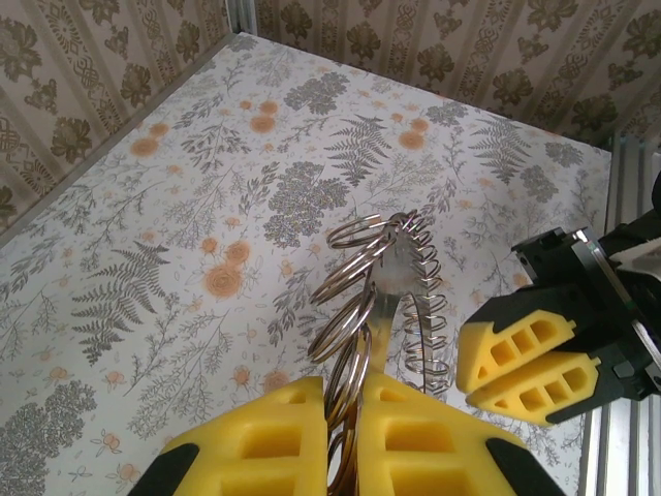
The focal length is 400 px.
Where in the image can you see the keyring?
(387, 283)

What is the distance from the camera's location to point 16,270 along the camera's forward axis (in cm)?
48.3

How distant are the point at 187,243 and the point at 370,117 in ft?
1.18

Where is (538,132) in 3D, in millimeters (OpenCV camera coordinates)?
(343, -194, 670)

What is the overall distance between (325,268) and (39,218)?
38.4cm

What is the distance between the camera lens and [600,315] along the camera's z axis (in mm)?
205

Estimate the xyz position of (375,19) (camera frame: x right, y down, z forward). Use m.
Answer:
(0.074, -0.409, 0.712)

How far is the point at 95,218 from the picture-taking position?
530mm

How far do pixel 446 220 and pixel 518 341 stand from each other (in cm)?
36.9

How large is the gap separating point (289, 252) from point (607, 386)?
0.38 meters

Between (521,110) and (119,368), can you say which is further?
(521,110)

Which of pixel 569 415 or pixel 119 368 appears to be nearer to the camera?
pixel 569 415

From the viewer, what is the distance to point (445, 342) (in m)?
0.45

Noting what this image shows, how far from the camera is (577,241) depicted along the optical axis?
0.675 ft

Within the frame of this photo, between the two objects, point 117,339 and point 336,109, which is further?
point 336,109

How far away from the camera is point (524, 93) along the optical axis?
69.9cm

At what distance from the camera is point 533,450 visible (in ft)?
1.33

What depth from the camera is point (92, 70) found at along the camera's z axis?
22.22 inches
